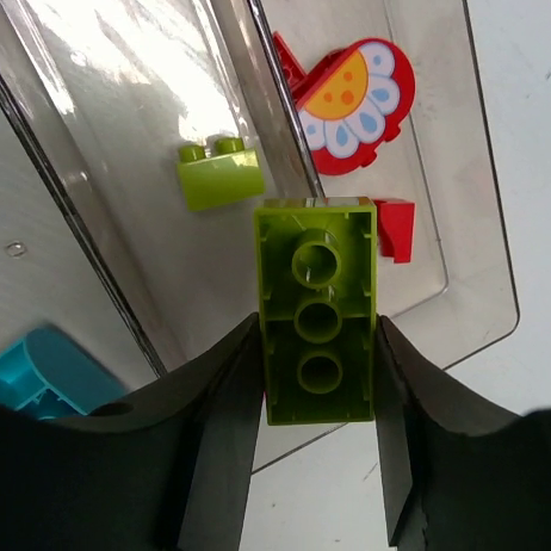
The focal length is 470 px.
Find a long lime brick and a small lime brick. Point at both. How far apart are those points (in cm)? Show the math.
Long lime brick: pixel (317, 324), depth ≈ 13.5 cm
Small lime brick: pixel (222, 175), depth ≈ 18.4 cm
Gap in the image plane ≈ 6.7 cm
Depth gap = 18.4 - 13.5 = 4.9 cm
Distance = √(gap in the image plane² + depth gap²) = √(6.7² + 4.9²) = 8.3 cm
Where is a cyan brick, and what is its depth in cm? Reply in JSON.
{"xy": [30, 378], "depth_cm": 18.1}
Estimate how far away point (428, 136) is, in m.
0.248
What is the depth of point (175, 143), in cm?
20.6
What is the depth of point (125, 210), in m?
0.207
